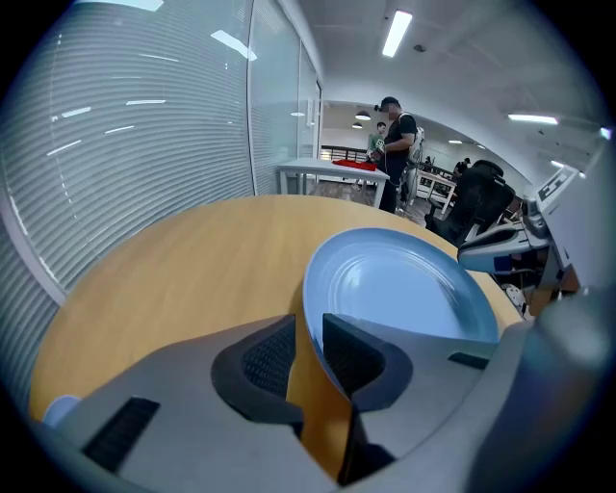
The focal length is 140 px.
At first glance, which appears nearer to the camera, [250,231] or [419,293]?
[419,293]

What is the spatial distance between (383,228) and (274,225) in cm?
22.9

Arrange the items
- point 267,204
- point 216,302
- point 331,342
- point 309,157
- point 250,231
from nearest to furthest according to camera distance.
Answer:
point 331,342 → point 216,302 → point 250,231 → point 267,204 → point 309,157

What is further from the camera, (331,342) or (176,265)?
(176,265)

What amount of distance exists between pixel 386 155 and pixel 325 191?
1973 millimetres

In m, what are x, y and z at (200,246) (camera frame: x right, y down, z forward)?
(-0.221, 0.003, 0.260)

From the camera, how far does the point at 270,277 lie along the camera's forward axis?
0.686ft

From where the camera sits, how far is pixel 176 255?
23.5cm

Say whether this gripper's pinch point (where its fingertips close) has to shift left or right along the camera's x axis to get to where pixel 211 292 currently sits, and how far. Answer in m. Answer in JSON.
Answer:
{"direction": "left", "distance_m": 0.146}

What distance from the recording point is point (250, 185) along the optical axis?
955 mm

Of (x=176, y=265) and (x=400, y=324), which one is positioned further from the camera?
(x=176, y=265)

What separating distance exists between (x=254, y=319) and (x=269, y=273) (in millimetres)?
74

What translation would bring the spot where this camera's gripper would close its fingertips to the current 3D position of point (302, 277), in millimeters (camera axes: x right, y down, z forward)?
(-16, -6, 101)

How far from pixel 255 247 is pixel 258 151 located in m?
1.001

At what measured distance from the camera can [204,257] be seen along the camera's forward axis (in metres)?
0.237

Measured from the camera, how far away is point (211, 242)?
0.900ft

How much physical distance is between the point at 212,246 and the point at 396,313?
0.323 m

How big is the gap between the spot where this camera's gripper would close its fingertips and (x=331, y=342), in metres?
0.029

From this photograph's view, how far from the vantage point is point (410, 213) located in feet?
8.512

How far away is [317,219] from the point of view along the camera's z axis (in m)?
0.366

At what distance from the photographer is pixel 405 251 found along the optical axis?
22.7 cm

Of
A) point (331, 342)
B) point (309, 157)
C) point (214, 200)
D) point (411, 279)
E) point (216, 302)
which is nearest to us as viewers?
point (331, 342)

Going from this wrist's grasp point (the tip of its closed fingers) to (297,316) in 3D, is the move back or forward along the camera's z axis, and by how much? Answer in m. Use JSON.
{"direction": "forward", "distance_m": 0.051}

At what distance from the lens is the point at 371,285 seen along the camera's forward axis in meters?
0.190

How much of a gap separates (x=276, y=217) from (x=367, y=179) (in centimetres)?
111.0

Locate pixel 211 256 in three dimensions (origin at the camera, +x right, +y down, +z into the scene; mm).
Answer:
(-179, 20, 240)

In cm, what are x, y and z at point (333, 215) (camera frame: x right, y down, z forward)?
(6.9, -8.4, 39.0)
